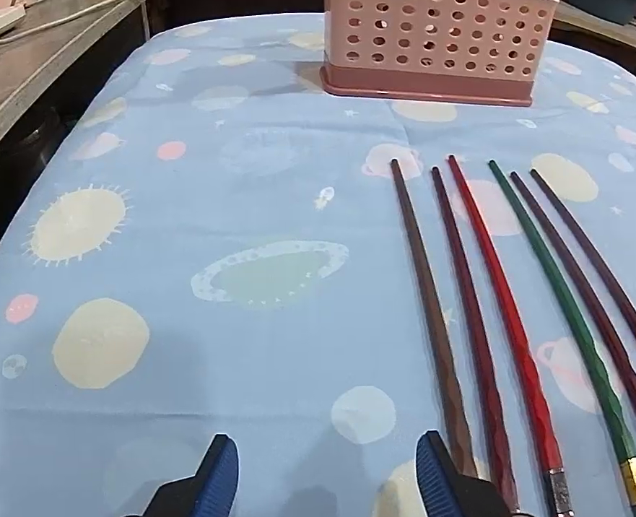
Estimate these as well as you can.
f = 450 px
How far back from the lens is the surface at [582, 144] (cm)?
Roughly 31.0 cm.
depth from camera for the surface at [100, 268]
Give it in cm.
It's about 21.0 cm away.
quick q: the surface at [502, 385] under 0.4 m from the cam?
Yep
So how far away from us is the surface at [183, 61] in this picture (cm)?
I'd say 40.0 cm.
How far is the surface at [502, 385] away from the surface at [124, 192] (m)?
Around 0.231 m, point to point.
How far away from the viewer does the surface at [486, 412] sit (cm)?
Around 15.8 cm.
